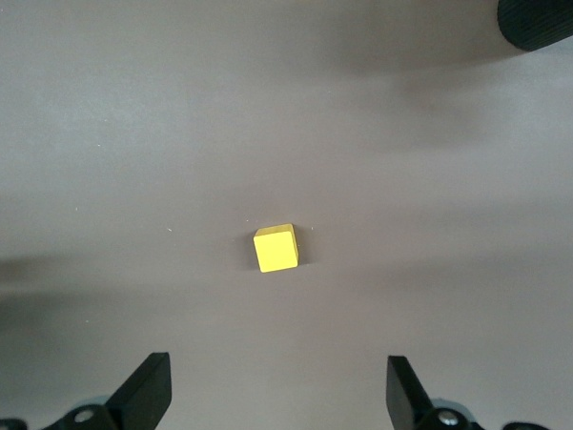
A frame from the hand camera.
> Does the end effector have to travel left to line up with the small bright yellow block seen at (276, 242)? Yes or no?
yes
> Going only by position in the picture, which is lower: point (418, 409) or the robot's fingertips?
point (418, 409)
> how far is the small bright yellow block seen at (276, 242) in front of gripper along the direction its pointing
31.3 cm
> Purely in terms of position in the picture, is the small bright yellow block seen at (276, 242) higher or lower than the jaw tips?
higher
